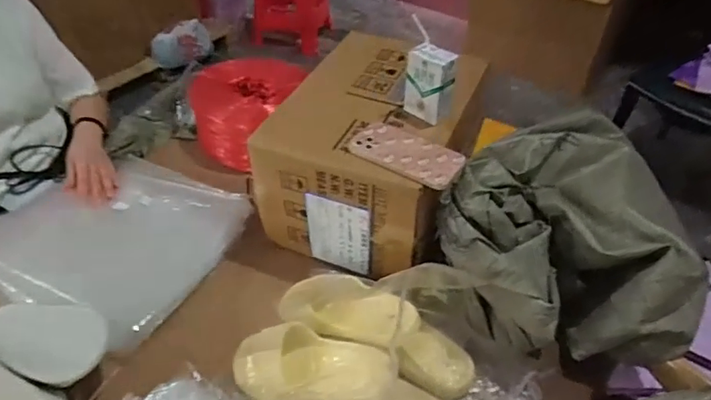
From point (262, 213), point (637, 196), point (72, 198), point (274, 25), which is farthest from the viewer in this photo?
point (274, 25)

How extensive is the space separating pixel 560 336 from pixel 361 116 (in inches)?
18.18

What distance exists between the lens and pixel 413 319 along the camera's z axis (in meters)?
0.729

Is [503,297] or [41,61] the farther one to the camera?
[41,61]

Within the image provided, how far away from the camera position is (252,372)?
0.680 meters

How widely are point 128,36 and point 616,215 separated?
198.5 centimetres

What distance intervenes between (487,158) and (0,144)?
936 millimetres

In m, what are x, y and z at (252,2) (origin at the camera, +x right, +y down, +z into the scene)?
(-0.469, -0.904, 2.396)

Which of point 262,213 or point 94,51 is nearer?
point 262,213

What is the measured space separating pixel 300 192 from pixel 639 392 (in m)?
0.619

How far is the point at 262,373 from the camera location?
0.681 meters

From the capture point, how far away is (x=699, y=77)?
1.516 m

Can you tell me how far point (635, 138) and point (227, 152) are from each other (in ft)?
5.892

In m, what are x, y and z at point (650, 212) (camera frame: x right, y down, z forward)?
(0.435, 0.018, 0.774)

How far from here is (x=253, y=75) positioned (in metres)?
1.128

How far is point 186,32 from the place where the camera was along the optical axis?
2239 mm

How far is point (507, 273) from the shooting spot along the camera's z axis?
67.2 centimetres

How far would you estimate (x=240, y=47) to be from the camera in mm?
2447

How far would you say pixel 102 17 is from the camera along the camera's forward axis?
201.9 centimetres

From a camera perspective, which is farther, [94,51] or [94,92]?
[94,51]

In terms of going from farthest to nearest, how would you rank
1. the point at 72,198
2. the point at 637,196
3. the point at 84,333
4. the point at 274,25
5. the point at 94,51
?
1. the point at 274,25
2. the point at 94,51
3. the point at 72,198
4. the point at 637,196
5. the point at 84,333

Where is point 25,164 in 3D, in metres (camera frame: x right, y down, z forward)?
(-0.678, -0.074, 1.077)

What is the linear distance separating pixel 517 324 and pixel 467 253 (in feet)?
0.383
